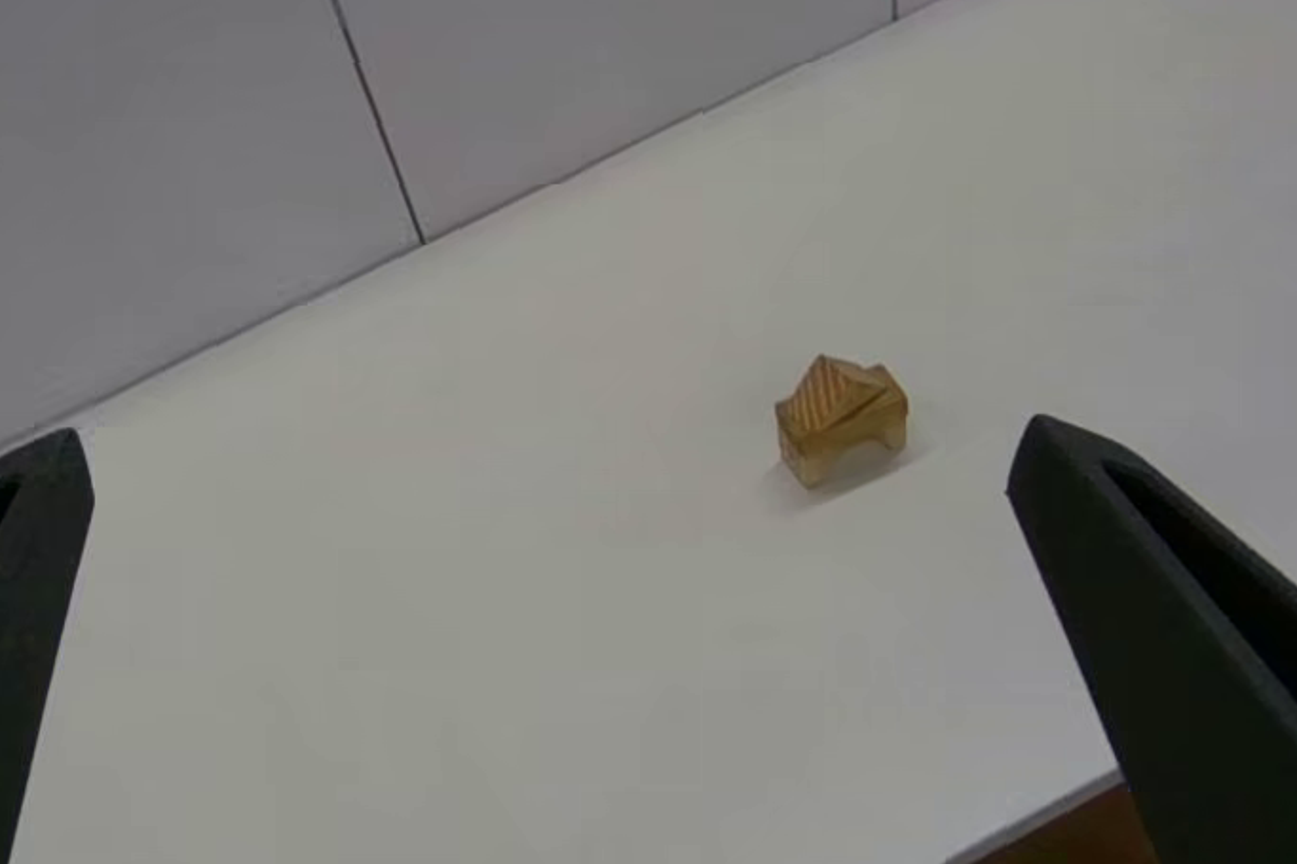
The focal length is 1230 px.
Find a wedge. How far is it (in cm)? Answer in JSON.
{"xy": [834, 390], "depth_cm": 63.0}
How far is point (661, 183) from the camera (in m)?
0.879
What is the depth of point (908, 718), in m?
0.561
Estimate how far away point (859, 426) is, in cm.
63.1
